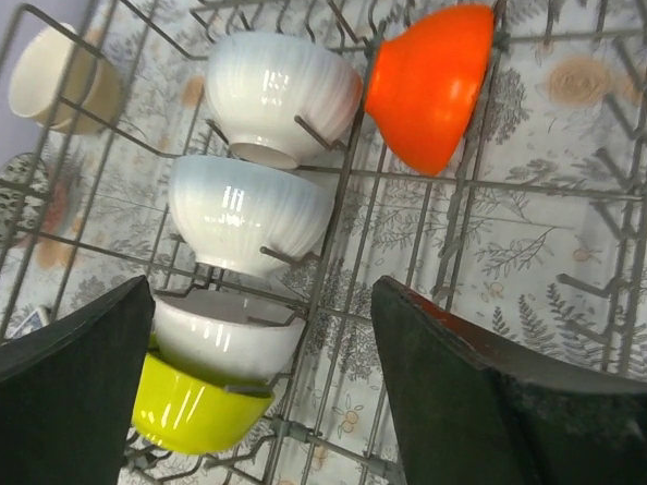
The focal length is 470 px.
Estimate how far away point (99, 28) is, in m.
0.647
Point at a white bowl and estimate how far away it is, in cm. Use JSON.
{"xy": [279, 79], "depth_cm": 30.1}
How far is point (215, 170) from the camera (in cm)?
29.5
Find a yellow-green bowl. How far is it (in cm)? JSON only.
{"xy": [195, 419], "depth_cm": 27.8}
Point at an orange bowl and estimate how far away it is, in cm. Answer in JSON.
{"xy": [432, 62], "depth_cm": 27.5}
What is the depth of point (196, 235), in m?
0.316
